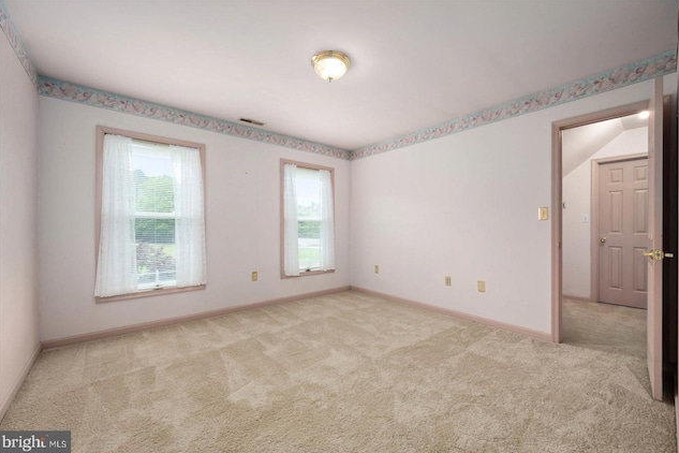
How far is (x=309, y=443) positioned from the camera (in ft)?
4.93

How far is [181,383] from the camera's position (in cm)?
208

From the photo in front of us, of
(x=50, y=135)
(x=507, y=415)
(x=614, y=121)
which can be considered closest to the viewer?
(x=507, y=415)

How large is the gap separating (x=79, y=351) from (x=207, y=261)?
4.51 ft

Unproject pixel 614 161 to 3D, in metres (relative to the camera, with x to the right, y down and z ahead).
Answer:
(3.90, -0.92, 4.13)

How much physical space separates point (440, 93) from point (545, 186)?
1.39 meters

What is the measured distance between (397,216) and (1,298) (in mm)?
3942

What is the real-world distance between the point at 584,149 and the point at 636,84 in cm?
205

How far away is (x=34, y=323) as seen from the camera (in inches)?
97.1

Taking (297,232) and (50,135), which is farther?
(297,232)

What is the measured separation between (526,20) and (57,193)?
13.2 feet

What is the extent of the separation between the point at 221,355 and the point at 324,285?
2359 mm

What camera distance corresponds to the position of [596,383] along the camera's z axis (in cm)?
206

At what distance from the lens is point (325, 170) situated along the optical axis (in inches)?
188

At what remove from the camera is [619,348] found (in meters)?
2.62

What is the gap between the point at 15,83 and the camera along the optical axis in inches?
79.8

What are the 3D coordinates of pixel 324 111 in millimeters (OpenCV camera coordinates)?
(-177, -1345, 3397)

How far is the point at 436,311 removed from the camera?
3.79m

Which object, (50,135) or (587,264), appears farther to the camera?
(587,264)

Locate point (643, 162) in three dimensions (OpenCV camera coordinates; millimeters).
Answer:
(4105, -863, 3934)

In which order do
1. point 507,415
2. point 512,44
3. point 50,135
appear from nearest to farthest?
point 507,415 < point 512,44 < point 50,135

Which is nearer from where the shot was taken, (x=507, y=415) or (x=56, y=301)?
(x=507, y=415)

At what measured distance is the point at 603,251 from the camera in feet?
13.8
